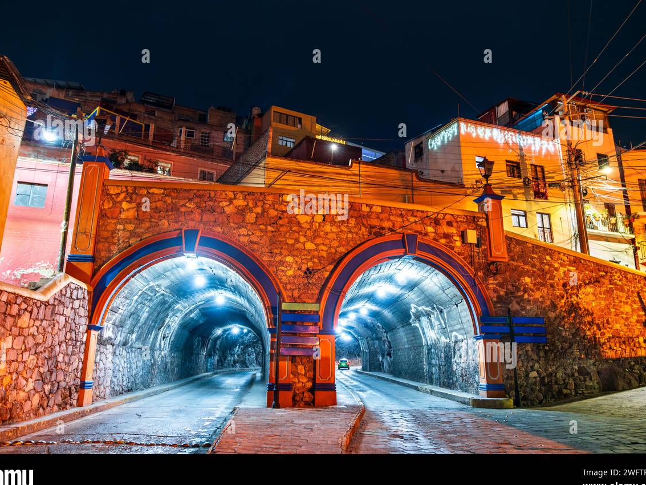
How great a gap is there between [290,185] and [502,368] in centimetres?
1353

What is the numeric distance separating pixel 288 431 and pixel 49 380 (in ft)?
17.0

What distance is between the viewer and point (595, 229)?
28653mm

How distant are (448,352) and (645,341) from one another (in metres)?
6.64

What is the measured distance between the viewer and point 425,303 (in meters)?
15.5

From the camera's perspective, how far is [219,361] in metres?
32.9

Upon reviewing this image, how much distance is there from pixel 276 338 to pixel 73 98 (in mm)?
38750

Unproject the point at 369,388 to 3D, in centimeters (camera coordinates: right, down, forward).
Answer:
(201, 626, 1886)

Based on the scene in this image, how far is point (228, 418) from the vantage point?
8.60m

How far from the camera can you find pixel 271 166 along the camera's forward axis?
22.1 metres

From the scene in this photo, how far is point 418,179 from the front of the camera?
2501 cm

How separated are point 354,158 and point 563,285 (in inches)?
630

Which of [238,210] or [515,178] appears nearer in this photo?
[238,210]

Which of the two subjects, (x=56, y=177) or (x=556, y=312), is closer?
(x=556, y=312)

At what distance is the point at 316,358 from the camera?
11137 mm

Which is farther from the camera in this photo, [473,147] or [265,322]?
[473,147]

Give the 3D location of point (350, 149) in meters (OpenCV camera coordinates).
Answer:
(1.74, -5.94, 27.50)

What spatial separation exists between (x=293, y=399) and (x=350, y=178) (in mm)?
14883

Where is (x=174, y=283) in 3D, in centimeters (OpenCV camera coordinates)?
(-469, 128, 1364)

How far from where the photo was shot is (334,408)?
402 inches
